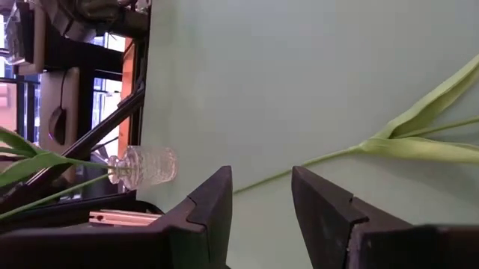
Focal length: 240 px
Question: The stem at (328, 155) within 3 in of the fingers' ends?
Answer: No.

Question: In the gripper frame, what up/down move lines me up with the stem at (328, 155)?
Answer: Down: 2.0 in.

